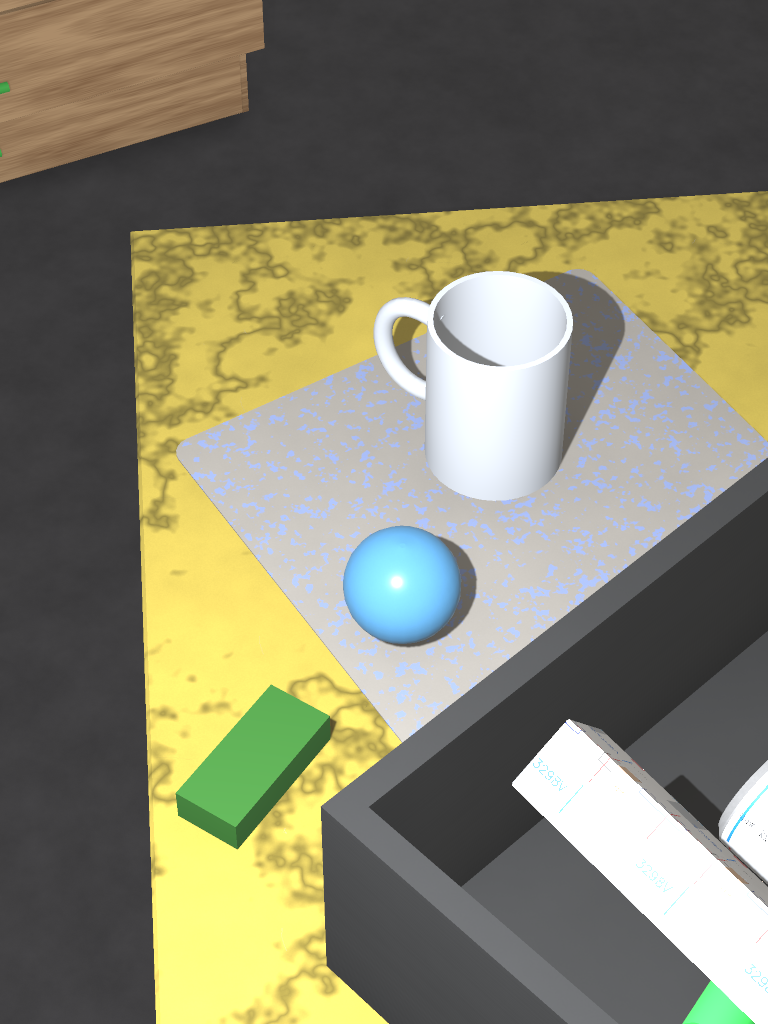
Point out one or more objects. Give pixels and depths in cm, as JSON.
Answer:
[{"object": "mug", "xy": [481, 405], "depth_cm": 111.8}, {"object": "ball", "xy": [402, 584], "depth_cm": 106.4}]

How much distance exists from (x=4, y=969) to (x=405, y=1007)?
1.073 metres

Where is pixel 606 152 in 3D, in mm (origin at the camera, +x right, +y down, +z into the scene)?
(262, -423, 2682)

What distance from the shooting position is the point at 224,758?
1038mm

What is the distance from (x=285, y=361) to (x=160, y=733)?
25.6 centimetres

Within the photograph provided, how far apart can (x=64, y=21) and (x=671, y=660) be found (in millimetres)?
1569

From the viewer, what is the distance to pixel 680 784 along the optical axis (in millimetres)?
1046

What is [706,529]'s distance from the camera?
99.5 cm

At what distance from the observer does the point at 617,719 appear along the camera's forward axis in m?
1.032

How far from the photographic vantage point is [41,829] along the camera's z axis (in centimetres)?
204.2

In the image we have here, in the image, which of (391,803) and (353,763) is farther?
(353,763)

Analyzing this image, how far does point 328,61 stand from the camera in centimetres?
280.1

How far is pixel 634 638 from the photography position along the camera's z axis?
99.4cm

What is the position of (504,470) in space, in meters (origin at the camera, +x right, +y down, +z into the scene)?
(0.061, -0.021, 1.151)

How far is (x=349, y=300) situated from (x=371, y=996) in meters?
0.445

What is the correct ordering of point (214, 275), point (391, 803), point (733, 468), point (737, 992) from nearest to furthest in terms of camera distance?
point (737, 992) < point (391, 803) < point (733, 468) < point (214, 275)

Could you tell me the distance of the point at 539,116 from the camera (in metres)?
2.728

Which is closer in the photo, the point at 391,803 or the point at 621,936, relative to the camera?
the point at 391,803
